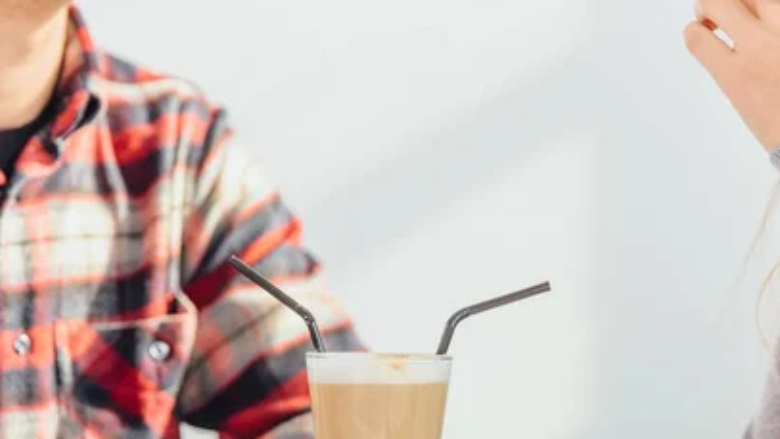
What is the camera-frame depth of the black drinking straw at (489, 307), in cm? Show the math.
Edges: (435, 350), (549, 281)
True span across the view ~ 8.2 cm
Apparent span = sqrt((549 - 435)**2 + (350 - 281)**2) = 133 px
Focal length ~ 1430 px
Depth = focal length * true span / apparent span = 1430 * 8.2 / 133 = 88.2 cm
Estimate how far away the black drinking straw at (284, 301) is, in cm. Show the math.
Edges: (233, 254), (326, 350)
True span across the view ~ 8.4 cm
Apparent span = sqrt((326 - 233)**2 + (350 - 254)**2) = 134 px
Depth = focal length * true span / apparent span = 1430 * 8.4 / 134 = 89.6 cm
